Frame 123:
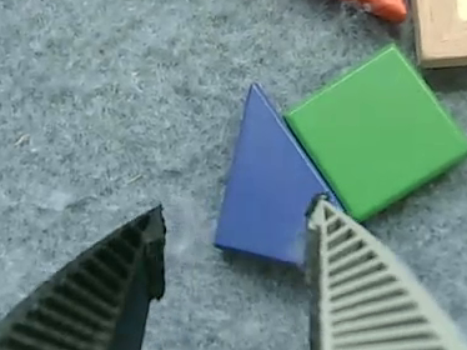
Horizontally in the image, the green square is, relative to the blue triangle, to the right.
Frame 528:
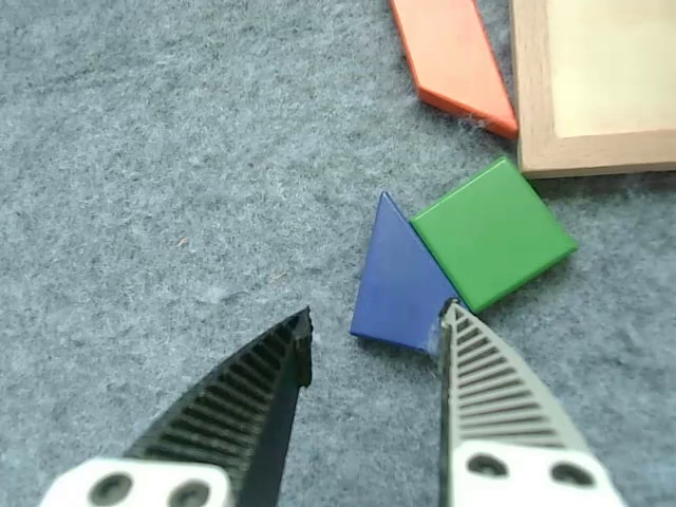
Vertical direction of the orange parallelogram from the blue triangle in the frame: up
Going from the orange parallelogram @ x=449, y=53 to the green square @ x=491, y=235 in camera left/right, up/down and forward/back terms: 1.0 centimetres to the right, 5.8 centimetres down and 1.2 centimetres back.
